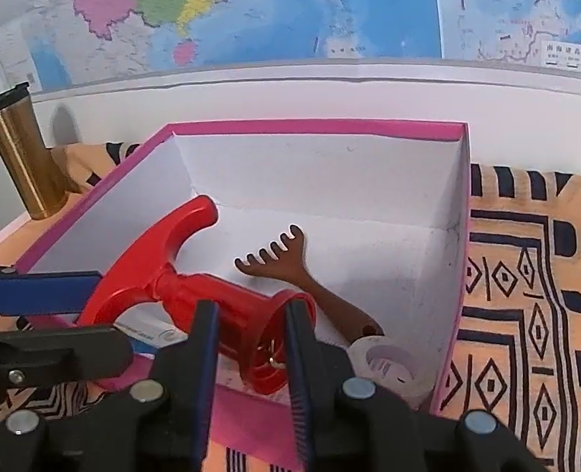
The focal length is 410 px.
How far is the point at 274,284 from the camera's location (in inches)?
13.43

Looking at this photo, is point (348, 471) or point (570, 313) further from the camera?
point (570, 313)

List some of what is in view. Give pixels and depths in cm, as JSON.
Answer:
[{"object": "gold tumbler", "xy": [24, 160], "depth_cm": 48.0}, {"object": "pink box", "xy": [331, 127], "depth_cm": 33.2}, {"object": "tape roll", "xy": [387, 364], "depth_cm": 24.8}]

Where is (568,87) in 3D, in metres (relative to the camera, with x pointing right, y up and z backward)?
(0.234, 0.116, -0.262)

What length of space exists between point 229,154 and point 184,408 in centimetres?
34.1

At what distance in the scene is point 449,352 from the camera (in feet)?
0.50

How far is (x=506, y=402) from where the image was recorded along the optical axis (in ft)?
0.74

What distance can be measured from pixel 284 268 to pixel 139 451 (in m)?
0.28

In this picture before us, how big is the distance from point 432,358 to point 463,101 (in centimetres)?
21.4

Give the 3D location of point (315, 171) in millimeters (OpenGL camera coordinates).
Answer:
(23, 58, -369)

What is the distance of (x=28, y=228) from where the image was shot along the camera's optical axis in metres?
0.51

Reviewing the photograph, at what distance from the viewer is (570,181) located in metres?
0.28

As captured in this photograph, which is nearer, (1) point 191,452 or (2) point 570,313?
(1) point 191,452

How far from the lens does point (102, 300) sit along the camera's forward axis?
6.06 inches

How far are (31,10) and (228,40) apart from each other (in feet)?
1.27

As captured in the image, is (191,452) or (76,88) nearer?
(191,452)

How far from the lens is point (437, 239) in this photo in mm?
345

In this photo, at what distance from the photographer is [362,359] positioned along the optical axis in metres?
0.23
